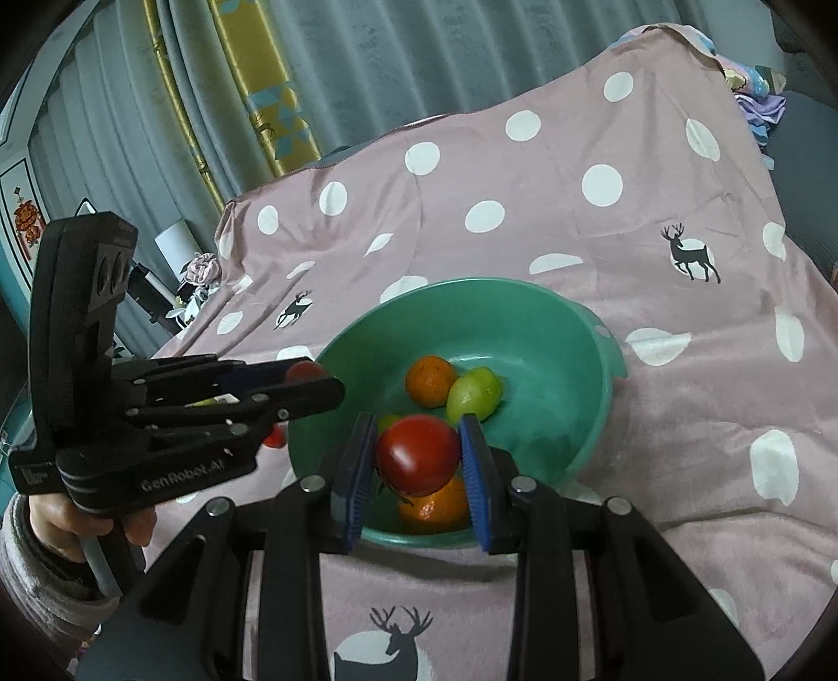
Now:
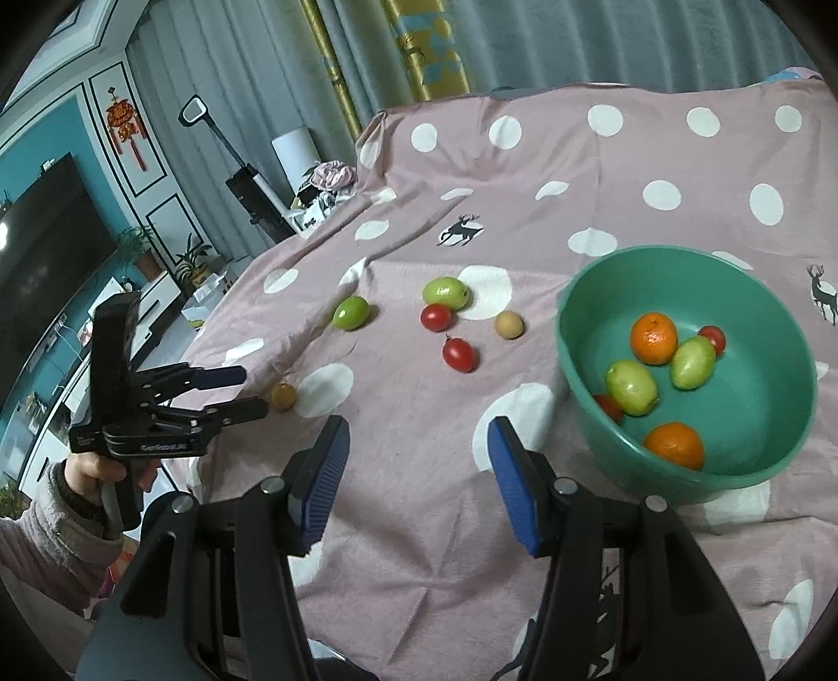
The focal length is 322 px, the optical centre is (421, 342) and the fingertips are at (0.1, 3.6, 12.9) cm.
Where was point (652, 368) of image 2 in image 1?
[434, 410]
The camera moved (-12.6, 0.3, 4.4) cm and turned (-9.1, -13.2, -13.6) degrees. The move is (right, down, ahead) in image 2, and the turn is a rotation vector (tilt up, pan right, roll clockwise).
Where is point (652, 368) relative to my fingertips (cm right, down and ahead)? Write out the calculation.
Same point in image 1: (434, 410)
Lens distortion: too large to triangulate
Depth ≈ 21.4 cm
Right of the camera ≈ 19.0 cm
Down from the camera ≈ 2.1 cm
Offset = (right, down, depth) − fingertips = (19.0, 2.1, 21.4) − (0.1, 3.6, 12.9) = (18.9, -1.5, 8.5) cm
If I closed now, would that point be between the fingertips? no
